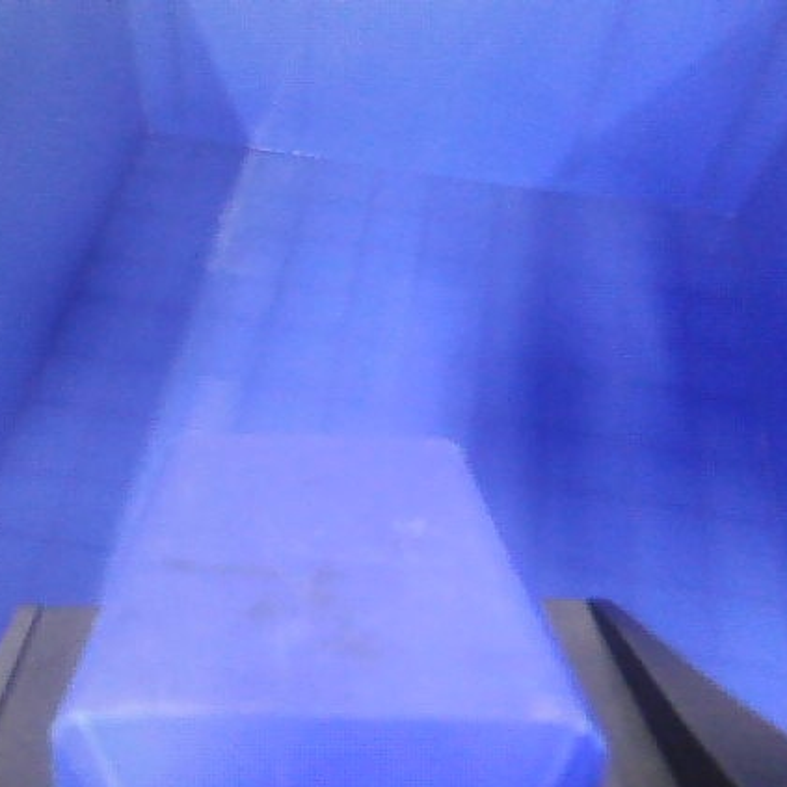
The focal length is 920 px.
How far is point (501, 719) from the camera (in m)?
0.072
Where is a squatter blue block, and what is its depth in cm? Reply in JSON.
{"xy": [320, 702], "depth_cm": 7.3}
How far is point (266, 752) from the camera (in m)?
0.072
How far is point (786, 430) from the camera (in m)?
0.378
